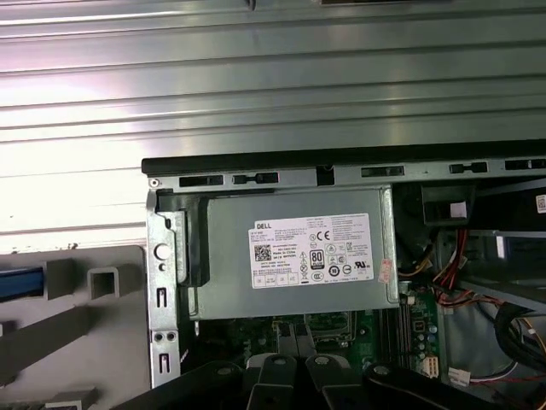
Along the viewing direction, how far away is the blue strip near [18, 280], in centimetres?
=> 29.3cm
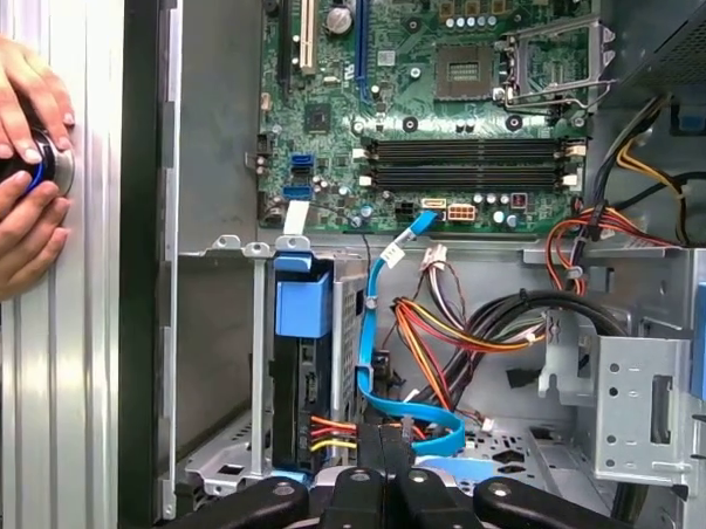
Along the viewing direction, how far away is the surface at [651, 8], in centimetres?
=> 24.6cm
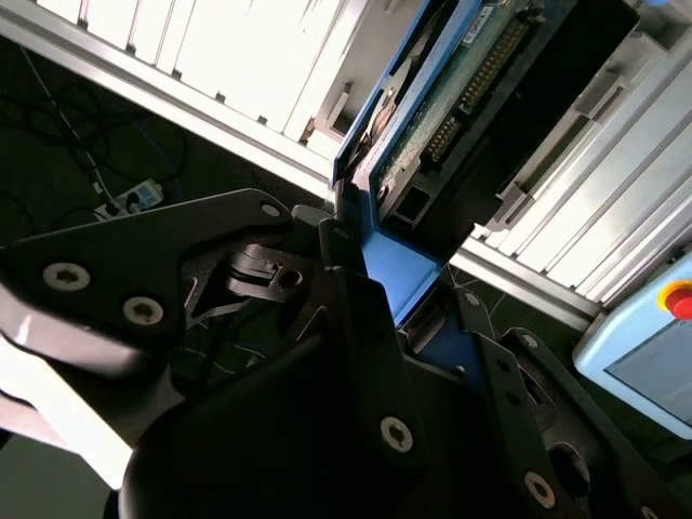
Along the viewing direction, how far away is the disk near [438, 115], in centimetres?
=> 12.5cm
